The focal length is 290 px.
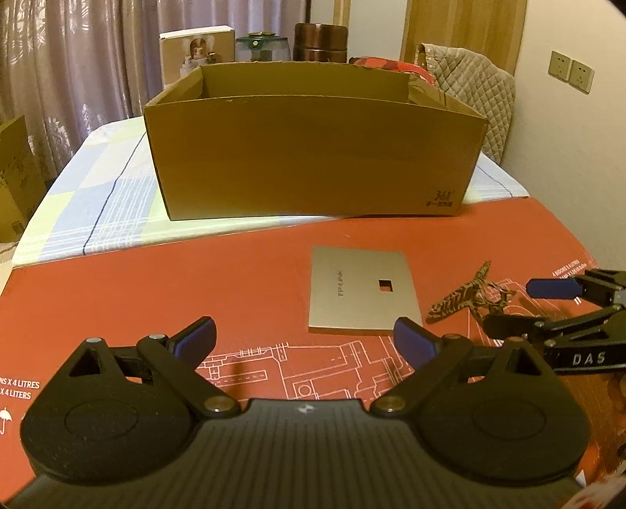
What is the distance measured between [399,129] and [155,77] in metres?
1.330

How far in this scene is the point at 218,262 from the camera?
0.253m

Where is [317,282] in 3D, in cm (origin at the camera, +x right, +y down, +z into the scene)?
(0.9, 2.6, 23.2)

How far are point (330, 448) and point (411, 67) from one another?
0.677m

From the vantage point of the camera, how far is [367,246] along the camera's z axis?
0.915 feet

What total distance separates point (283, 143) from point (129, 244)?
183mm

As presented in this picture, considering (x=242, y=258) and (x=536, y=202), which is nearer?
(x=242, y=258)

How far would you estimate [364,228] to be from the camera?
0.980ft

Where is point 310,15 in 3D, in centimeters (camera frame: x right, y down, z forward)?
(2.3, -109.0, 104.4)

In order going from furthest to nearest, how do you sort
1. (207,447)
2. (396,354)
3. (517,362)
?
(396,354)
(517,362)
(207,447)

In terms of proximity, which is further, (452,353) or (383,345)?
(383,345)

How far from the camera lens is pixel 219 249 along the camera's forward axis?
0.869ft

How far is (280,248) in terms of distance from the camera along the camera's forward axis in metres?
0.271

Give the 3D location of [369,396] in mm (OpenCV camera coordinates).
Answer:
(42, 97, 173)

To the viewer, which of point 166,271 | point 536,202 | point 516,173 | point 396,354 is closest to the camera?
point 396,354

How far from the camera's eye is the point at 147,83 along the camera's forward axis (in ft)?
3.463

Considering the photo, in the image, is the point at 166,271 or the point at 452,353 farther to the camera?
the point at 166,271

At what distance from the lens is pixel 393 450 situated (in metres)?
0.045

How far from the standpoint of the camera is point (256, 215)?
0.974 ft

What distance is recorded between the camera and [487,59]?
1.949 feet

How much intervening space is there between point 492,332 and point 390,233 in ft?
0.493

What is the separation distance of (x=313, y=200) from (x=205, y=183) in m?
0.107

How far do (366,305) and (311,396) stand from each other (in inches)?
3.21
